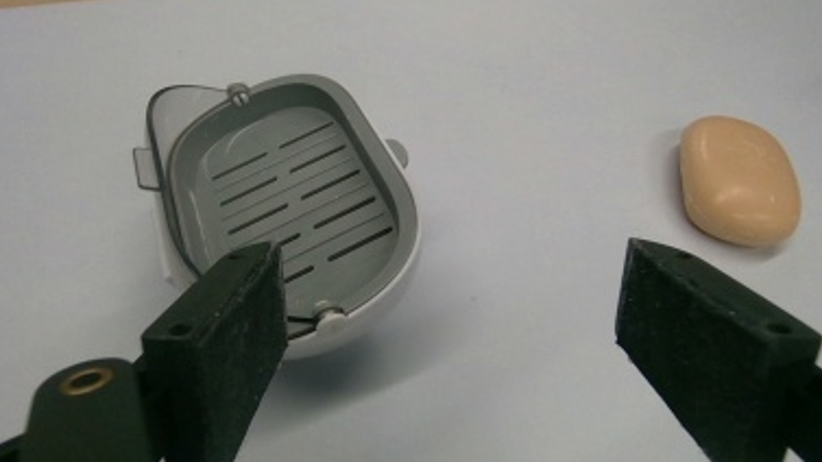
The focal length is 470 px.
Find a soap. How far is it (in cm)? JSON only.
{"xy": [740, 179], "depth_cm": 23.3}
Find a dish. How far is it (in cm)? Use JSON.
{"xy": [291, 210], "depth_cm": 18.4}
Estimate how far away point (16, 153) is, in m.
0.24
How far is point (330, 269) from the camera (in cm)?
16.5
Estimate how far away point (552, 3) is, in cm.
39.6
